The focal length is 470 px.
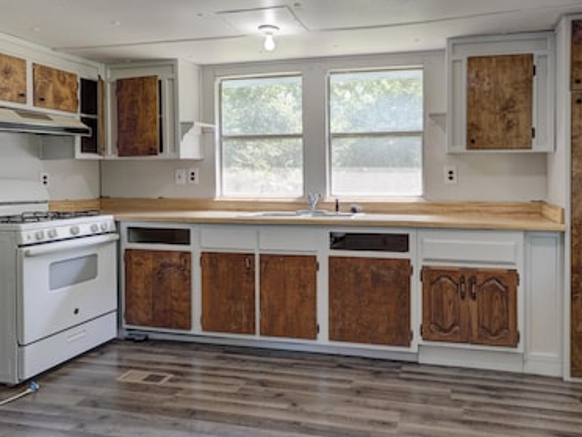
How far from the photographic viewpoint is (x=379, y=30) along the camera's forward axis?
315 centimetres

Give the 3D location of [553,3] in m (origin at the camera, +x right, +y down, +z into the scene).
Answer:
(1.52, -1.24, 2.49)

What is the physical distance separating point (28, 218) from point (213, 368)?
1.63m

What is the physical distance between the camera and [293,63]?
403 cm

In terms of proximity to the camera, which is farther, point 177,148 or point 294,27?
point 177,148

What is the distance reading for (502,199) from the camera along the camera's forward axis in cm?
350

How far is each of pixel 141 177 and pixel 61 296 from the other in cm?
155

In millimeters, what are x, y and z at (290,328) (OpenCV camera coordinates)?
(11, 784, 3464)

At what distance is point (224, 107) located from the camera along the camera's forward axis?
436 cm

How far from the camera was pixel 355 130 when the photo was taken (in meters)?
3.94

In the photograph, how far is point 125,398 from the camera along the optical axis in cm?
289

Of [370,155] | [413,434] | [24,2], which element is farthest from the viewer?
[370,155]

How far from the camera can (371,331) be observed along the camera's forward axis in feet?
10.7

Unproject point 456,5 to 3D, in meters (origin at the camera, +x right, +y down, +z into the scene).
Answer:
(0.98, -1.26, 2.61)

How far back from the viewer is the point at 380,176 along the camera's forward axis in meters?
3.90

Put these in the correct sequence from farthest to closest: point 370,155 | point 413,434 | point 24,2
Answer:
point 370,155 > point 24,2 > point 413,434

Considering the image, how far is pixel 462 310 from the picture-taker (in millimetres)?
3029

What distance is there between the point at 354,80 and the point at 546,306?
2.31 metres

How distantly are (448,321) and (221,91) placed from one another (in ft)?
9.25

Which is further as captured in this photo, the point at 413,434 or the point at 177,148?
the point at 177,148

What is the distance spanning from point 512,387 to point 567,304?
617mm

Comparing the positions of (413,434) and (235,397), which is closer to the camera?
(413,434)

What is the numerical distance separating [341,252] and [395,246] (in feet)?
1.26
